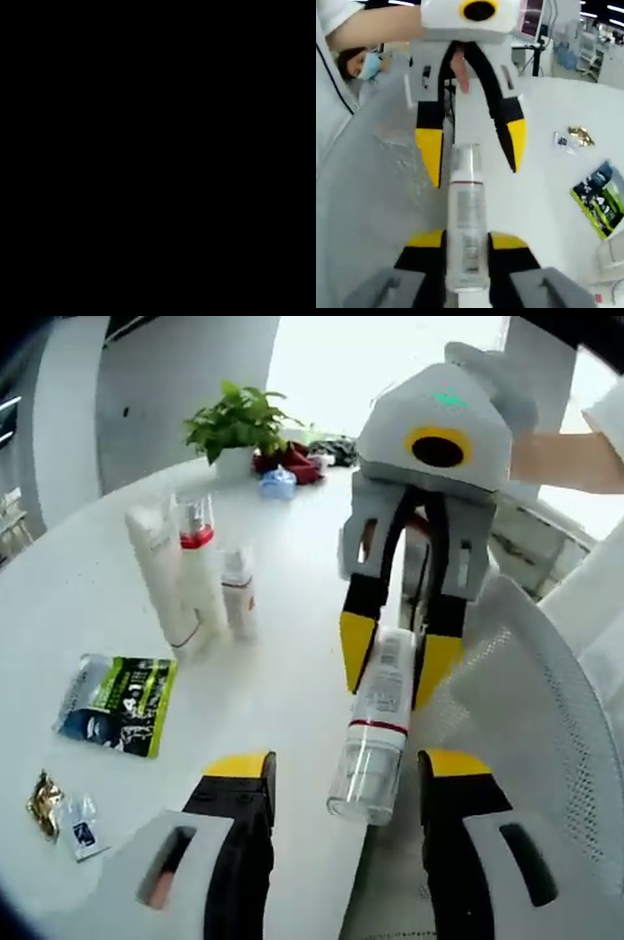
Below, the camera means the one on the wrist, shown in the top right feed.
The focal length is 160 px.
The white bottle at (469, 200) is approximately 1.1 inches in width.
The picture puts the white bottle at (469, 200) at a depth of 4.6 inches.
